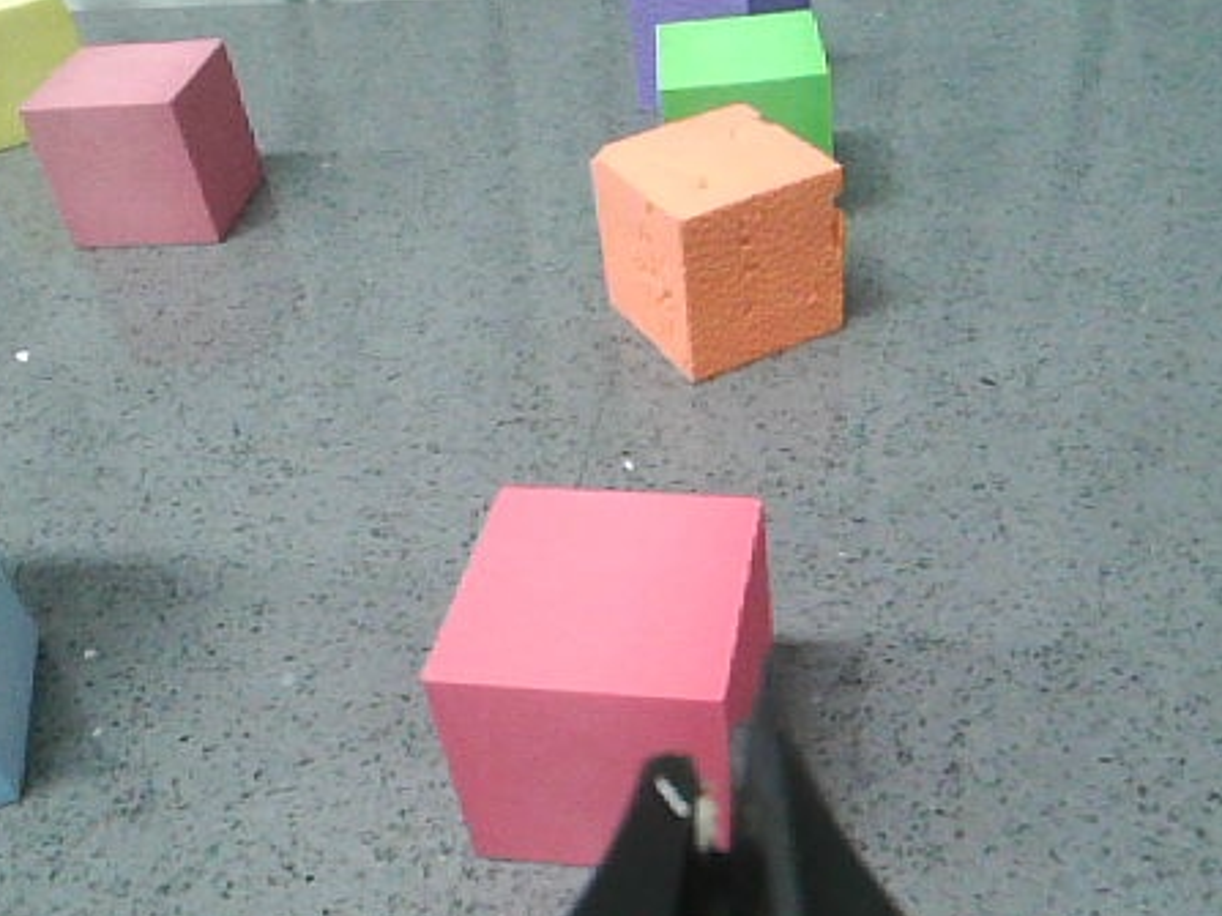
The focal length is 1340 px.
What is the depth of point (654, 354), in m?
0.46
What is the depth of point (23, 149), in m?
0.63
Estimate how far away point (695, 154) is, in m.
0.44
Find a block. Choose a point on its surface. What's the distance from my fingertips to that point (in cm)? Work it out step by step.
Where the fingertips would meet: pixel (733, 854), depth: about 11.7 cm
Block: pixel (140, 132), depth: about 51.3 cm
Forward = object depth - fingertip depth = 51.3 - 11.7 = 39.6 cm
Right of the fingertips: about -21.4 cm
Down from the fingertips: about -16.5 cm
Straight-line distance = sqrt(forward^2 + right^2 + down^2) = sqrt(39.6^2 + (-21.4)^2 + (-16.5)^2) = 47.9 cm
